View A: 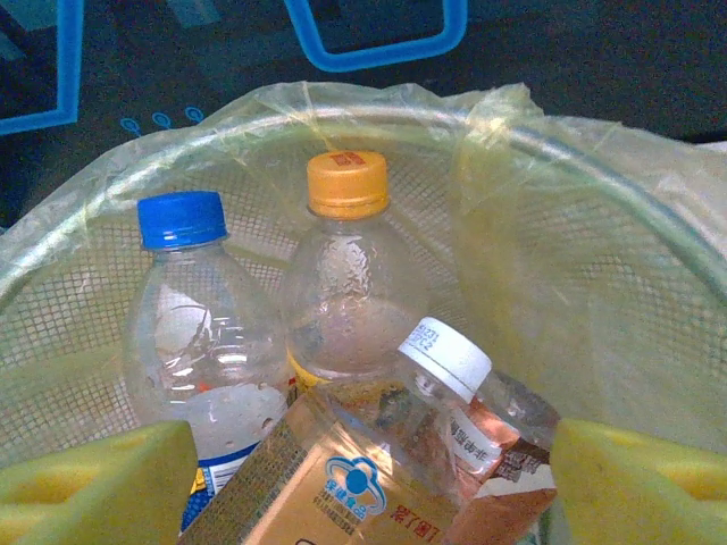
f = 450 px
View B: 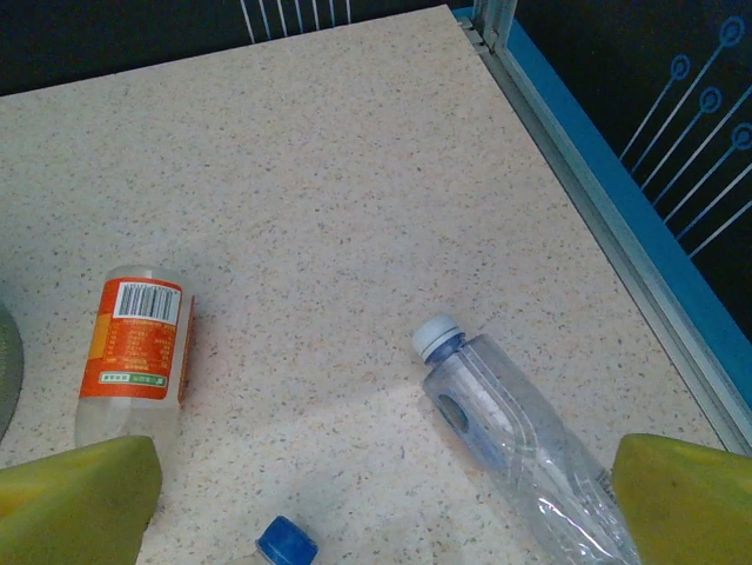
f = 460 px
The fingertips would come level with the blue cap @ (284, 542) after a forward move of 3 in.
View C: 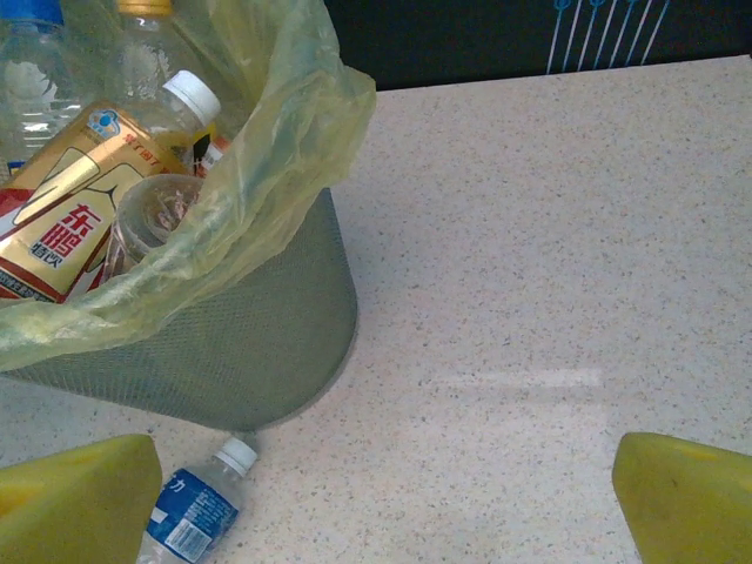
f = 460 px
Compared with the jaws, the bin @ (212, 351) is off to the left.
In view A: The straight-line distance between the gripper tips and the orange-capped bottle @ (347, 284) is 4 in.
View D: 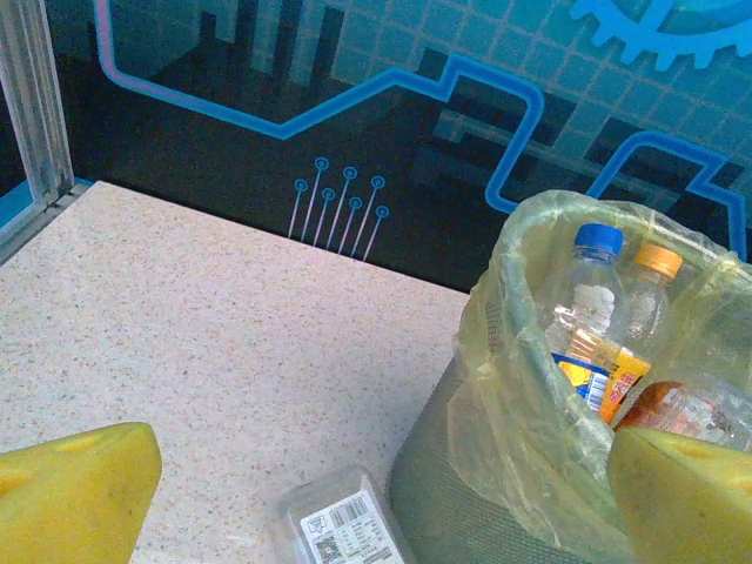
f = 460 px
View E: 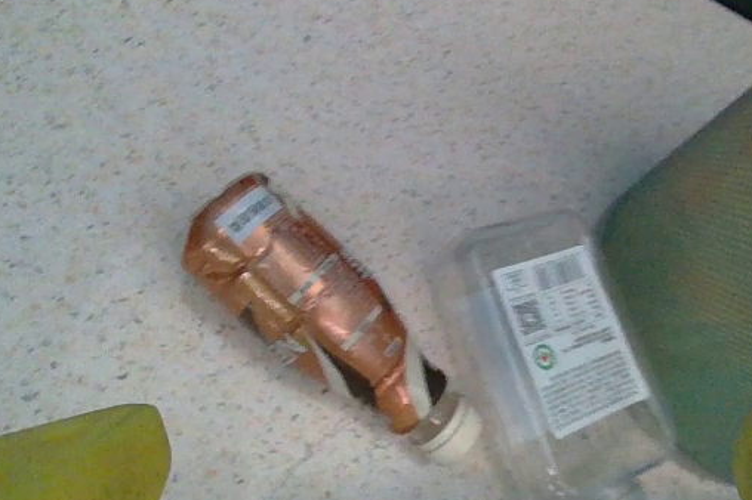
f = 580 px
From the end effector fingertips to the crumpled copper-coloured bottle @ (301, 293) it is 6 in.
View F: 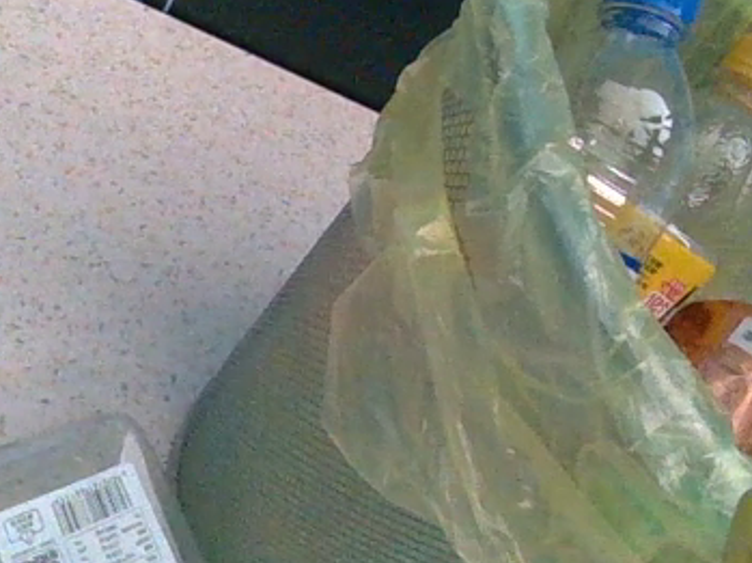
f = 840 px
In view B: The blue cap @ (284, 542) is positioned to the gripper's left.
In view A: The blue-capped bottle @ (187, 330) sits 4 in from the gripper's fingertips.
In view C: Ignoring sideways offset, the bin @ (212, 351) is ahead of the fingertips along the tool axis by 5 in.
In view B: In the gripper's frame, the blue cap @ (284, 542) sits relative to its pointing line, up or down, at 6 in down.
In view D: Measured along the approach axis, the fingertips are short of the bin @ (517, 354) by 4 in.
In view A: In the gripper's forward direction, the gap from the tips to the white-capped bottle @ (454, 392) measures 2 in.
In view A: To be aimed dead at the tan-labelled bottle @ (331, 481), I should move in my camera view down.
